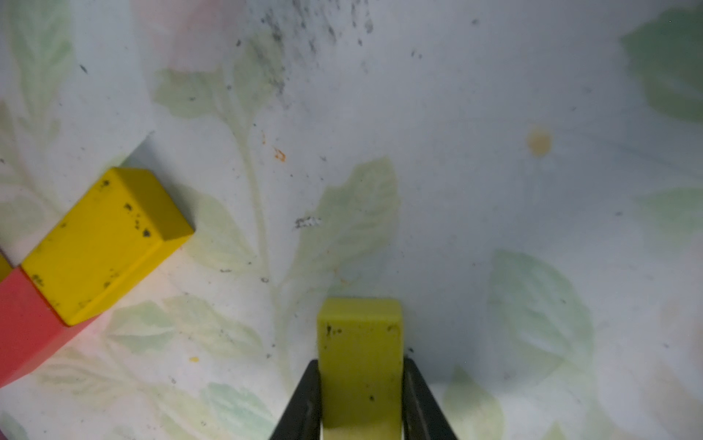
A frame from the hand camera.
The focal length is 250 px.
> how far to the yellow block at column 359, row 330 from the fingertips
approximately 2.5 cm
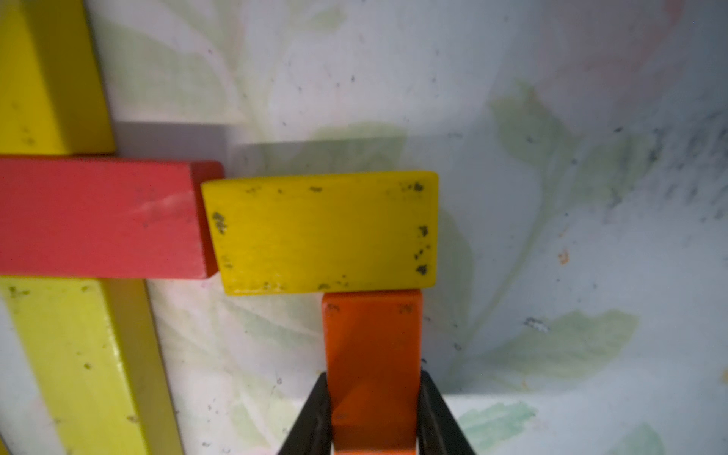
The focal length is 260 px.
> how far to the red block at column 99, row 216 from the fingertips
approximately 9.3 cm
